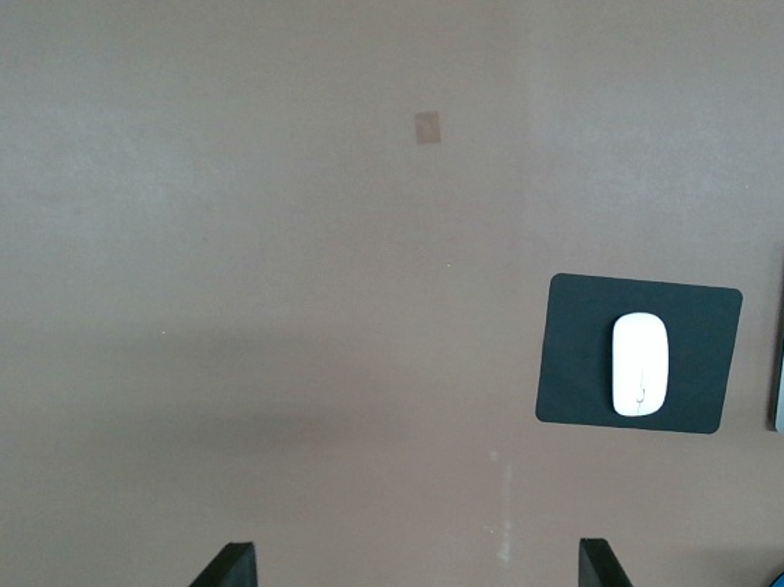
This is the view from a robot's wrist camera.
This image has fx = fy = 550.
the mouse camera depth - 565 mm
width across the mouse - 58 mm
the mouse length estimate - 109 mm
